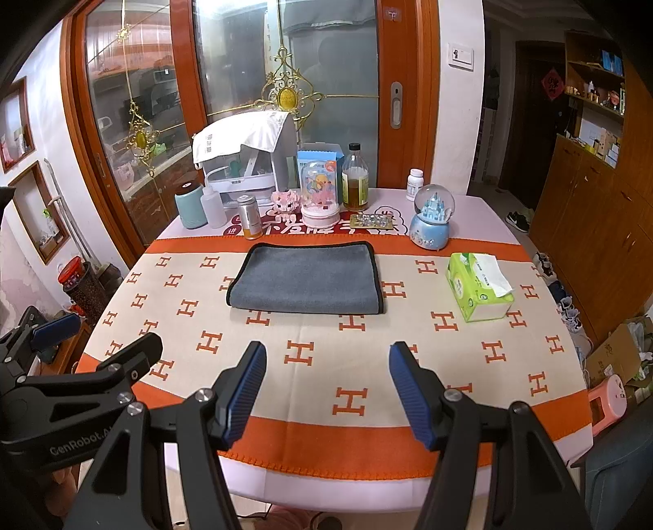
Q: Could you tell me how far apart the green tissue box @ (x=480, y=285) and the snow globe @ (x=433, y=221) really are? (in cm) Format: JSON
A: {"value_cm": 19.8}
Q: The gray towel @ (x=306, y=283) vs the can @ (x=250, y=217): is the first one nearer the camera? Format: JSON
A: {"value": true}
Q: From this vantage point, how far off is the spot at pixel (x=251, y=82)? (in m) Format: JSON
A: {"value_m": 0.613}
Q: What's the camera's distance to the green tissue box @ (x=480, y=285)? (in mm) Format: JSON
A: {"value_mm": 401}
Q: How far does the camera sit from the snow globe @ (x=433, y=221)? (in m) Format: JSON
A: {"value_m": 0.531}
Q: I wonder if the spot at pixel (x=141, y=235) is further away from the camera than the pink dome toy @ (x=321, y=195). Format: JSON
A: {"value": true}
